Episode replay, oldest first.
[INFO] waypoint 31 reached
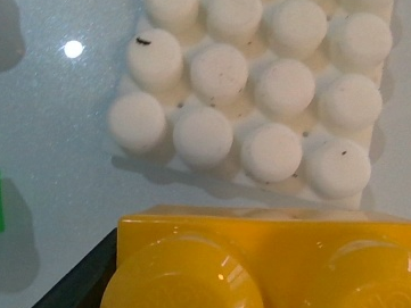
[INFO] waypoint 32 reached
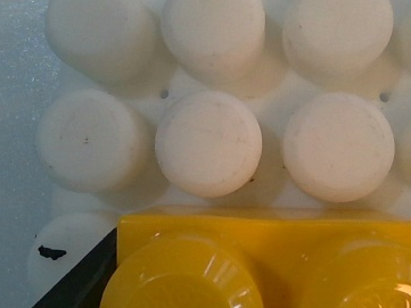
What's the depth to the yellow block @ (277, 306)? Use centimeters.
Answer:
It's roughly 8 cm from the lens.
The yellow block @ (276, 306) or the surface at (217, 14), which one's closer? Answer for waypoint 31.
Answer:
It looks like the yellow block @ (276, 306) is nearer.
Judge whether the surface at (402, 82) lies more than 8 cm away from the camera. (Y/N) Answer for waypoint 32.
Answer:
Y
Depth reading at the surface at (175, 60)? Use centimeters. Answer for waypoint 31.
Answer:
Around 20 cm.
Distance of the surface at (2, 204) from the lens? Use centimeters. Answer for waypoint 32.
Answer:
That's 14 cm.
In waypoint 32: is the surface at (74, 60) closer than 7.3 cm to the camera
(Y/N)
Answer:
N
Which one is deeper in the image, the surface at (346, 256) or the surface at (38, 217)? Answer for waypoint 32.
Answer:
The surface at (38, 217) sits farther back.
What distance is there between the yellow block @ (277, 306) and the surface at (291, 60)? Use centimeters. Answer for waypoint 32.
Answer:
~6 cm
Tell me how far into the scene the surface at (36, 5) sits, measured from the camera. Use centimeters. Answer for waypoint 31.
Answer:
I'd estimate 24 cm.
